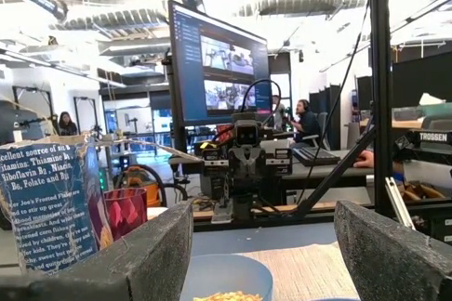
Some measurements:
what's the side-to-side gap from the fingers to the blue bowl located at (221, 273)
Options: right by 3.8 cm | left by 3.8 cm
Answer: left by 3.8 cm
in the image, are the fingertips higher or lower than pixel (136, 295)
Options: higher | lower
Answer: higher
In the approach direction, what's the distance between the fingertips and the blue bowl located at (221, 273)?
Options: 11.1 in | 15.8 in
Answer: 11.1 in
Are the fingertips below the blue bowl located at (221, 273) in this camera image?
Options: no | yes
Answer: no
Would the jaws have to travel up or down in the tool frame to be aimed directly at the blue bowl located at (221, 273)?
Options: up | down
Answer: down
